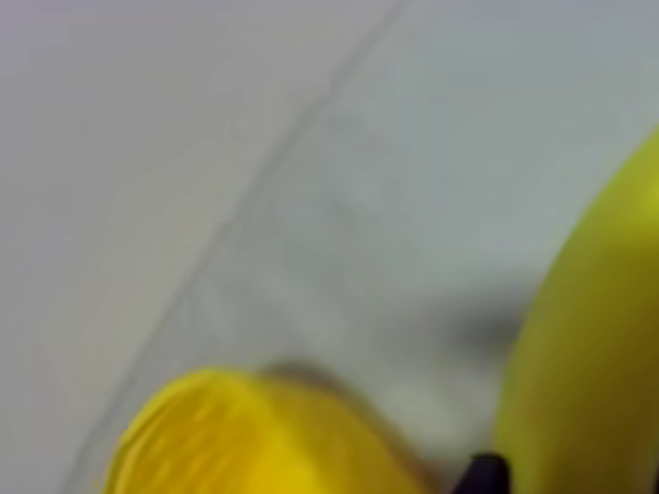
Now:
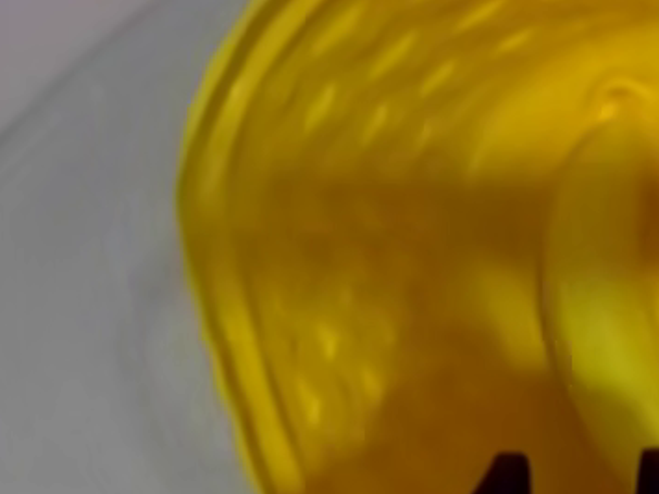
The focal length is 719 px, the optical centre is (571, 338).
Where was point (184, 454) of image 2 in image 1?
out of view
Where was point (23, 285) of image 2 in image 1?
out of view
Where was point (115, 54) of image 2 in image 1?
out of view
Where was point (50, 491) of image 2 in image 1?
out of view
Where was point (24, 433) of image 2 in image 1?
out of view
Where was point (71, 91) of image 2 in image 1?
out of view
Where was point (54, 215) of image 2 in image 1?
out of view
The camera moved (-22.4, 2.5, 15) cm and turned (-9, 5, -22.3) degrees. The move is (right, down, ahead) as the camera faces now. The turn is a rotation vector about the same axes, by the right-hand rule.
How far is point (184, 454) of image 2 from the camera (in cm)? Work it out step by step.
In image 1: out of view, so can't triangulate
Depth by eye ≈ 27.9 cm
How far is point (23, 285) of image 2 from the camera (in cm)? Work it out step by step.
In image 1: out of view, so can't triangulate
Depth by eye ≈ 30.2 cm
